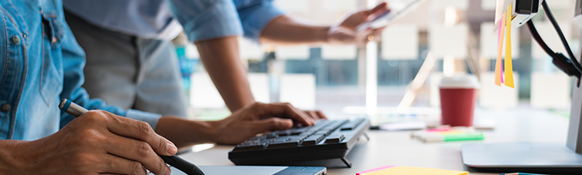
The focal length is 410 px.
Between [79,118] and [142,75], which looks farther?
[142,75]

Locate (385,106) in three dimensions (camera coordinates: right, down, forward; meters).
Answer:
(0.48, 0.09, 2.10)

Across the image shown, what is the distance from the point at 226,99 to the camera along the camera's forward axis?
100 centimetres

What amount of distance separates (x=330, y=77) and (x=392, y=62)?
342 millimetres

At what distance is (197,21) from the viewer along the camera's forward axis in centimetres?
94

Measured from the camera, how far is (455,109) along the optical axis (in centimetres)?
108

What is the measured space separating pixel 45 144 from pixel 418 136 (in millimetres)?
700

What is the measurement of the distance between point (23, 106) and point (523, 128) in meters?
1.11

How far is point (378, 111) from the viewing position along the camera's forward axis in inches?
77.2

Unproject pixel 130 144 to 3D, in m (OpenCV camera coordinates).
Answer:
(-0.16, 0.06, 0.42)

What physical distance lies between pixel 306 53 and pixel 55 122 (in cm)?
157

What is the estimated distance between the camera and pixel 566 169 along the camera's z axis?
0.50 m

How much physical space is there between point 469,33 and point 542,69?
0.37 metres

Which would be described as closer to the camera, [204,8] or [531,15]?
[531,15]

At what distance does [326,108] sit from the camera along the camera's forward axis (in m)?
2.12

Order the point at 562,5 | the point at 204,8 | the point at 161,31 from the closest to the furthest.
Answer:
the point at 204,8
the point at 161,31
the point at 562,5

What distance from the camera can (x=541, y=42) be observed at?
604 millimetres

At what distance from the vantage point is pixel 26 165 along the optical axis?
1.36ft

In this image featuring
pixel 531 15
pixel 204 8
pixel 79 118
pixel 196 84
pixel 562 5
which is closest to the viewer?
pixel 79 118

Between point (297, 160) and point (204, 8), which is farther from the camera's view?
point (204, 8)

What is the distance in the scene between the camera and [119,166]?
16.3 inches

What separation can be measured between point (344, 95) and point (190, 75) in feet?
2.76

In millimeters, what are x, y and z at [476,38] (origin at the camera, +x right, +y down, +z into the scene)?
(901, -236, 2001)
